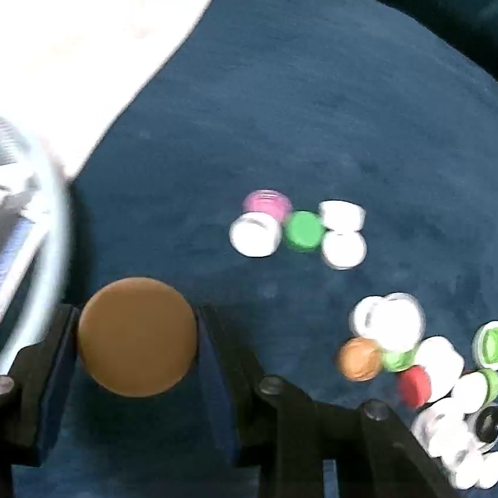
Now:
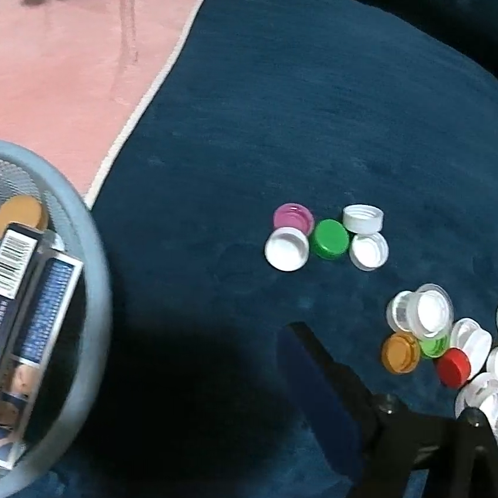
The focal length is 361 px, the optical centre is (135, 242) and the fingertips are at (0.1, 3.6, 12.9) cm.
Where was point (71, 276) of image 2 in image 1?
[31, 231]
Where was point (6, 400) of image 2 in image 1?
out of view
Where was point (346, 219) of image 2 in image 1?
[322, 213]
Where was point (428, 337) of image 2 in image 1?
[393, 349]
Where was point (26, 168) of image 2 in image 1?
[14, 130]
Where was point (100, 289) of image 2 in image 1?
[57, 245]
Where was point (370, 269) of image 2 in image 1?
[341, 268]
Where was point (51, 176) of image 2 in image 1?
[35, 138]
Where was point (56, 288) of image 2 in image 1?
[16, 241]
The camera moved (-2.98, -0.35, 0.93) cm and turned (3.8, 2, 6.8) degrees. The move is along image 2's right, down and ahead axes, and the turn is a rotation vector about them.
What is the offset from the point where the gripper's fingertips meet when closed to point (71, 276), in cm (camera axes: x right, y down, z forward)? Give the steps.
In image 1: (31, 231)
Lens distortion: small
With the camera's turn undone = (31, 231) rotated by (-3.8, -2, -6.8) degrees = (18, 268)
Parallax in x = 18 - 71 = -53 px
Pixels from centre = 18 - 135 = -117 px
Depth = (focal length * move right - pixels from centre * move ahead) / parallax = (361 * (-2.98) - (-117) * 0.93) / (-53) = (-1075.78 - (-108.81)) / (-53) = -966.97 / (-53) = 18.2 cm
Right of the camera = (x - centre x) * depth / focal length = (71 - 135) * 18.2 / 361 = -3.2 cm
Down from the camera = (y - centre y) * depth / focal length = (276 - 242) * 18.2 / 361 = 1.7 cm
Offset = (right, down, depth) - fingertips = (-3.2, 1.7, 18.2) - (0.1, 3.6, 12.9) = (-3.3, -1.9, 5.3) cm
Between the fingers? no
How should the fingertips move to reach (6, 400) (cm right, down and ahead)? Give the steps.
In image 1: out of view, so can't triangulate
Depth: about 15.8 cm
Right of the camera: about -6.4 cm
Down from the camera: about 7.9 cm
Offset = (right, down, depth) - fingertips = (-6.4, 7.9, 15.8) - (0.1, 3.6, 12.9) = (-6.5, 4.3, 2.9) cm
Between the fingers? no
